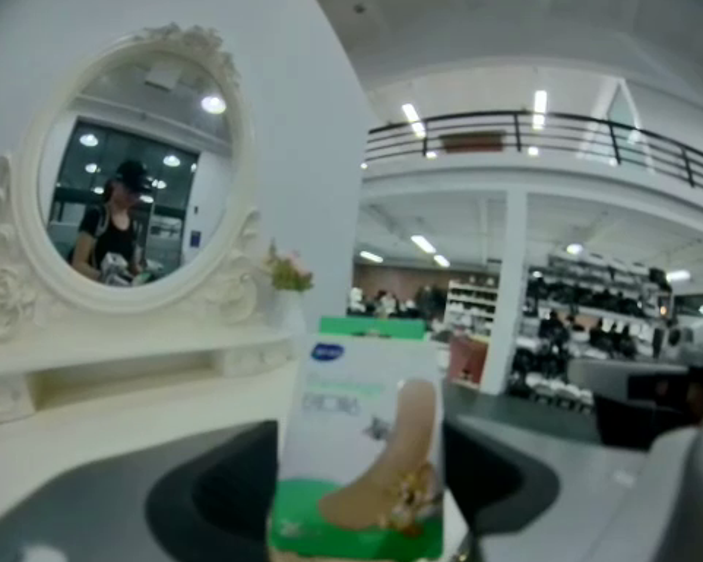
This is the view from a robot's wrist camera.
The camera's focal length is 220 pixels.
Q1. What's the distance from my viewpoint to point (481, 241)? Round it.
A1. around 4.1 meters

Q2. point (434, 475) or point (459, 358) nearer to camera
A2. point (434, 475)

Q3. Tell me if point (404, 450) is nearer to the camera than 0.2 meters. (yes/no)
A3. yes

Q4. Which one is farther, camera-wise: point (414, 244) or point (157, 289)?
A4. point (414, 244)

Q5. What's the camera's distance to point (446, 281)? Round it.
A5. around 4.8 meters

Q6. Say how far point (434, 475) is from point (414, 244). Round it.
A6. around 4.7 meters

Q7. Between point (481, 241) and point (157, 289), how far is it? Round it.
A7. around 4.9 meters

